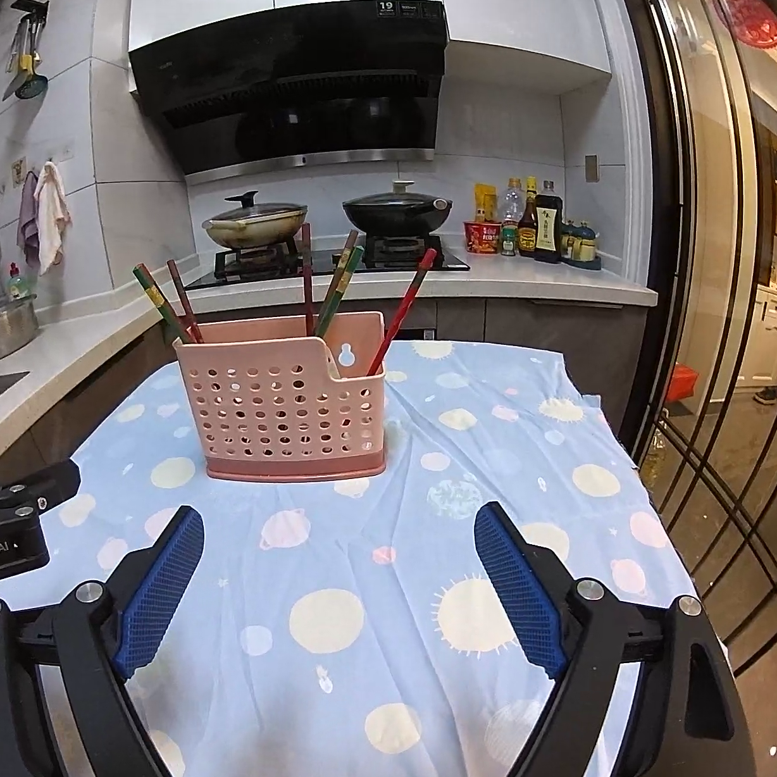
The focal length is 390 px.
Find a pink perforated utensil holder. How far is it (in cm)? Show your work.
Pixel: (282, 403)
Edges: (190, 405), (383, 393)
Size in pixels = sqrt((383 - 190)**2 + (405 - 393)**2) = 193 px
True size ~ 17.8 cm
Depth = focal length * true size / size in pixels = 390 * 17.8 / 193 = 36.0 cm
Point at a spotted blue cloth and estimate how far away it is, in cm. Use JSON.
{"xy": [338, 657], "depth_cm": 21.8}
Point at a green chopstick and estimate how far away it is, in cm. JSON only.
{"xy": [142, 272], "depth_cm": 26.8}
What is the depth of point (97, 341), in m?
0.665
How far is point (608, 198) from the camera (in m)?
0.883
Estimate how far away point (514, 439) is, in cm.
40.4
